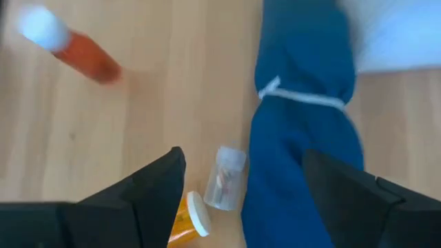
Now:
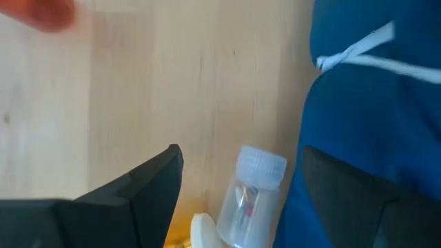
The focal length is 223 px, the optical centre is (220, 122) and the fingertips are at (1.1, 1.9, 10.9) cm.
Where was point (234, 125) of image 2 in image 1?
[214, 132]
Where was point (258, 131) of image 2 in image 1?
[229, 136]
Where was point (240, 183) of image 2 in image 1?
[219, 170]
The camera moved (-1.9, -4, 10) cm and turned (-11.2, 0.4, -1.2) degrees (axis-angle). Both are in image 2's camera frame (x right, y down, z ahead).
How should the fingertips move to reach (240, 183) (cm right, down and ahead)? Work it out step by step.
Same point in image 1: (219, 170)
Lens distortion: small
Corrected for the turn = (219, 170) rotated by (11.2, -0.4, 1.2) degrees = (217, 126)
Parallax in y = 126 - 183 = -57 px
Pixels from centre = 126 - 122 = 4 px
Depth = (focal length · move down - pixels from centre · move ahead) / parallax = (223 · (-4) - 4 · 10) / (-57) = (-892 - 40) / (-57) = -932 / (-57) = 16.4 cm
Right of the camera = (x - centre x) · depth / focal length = (240 - 220) · 16.4 / 223 = 1.5 cm
Down from the camera = (y - centre y) · depth / focal length = (183 - 122) · 16.4 / 223 = 4.5 cm
Offset = (right, down, depth) - fingertips = (1.5, 4.5, 16.4) - (1.1, 1.9, 10.9) = (0.4, 2.6, 5.5) cm
Is that point where the fingertips would close? no
